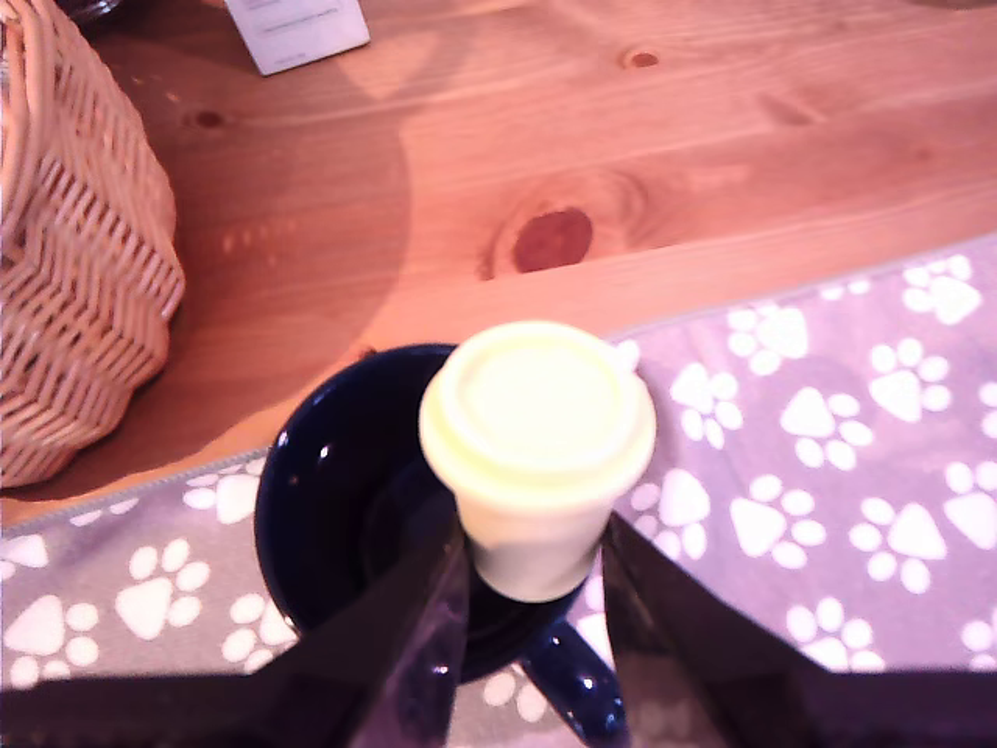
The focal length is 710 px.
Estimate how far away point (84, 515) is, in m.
0.268
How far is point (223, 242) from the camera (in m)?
0.313
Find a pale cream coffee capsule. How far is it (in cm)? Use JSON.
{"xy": [538, 427], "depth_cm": 9.4}
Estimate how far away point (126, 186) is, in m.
0.253
